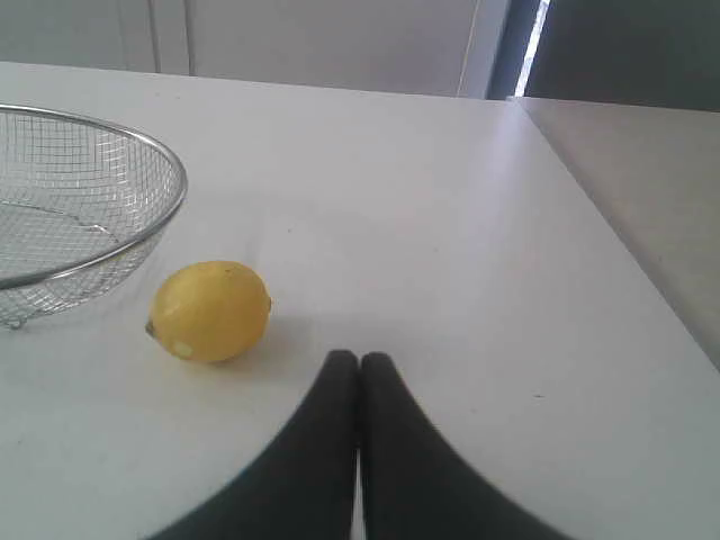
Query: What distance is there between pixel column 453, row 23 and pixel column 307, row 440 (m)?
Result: 0.973 meters.
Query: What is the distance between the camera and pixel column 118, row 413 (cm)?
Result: 28.6 centimeters.
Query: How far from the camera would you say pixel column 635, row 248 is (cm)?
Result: 44.9 centimeters.
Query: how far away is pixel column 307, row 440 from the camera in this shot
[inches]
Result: 3.3 inches.
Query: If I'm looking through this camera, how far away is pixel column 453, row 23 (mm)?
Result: 949 millimeters.
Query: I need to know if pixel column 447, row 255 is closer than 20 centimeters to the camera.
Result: No.
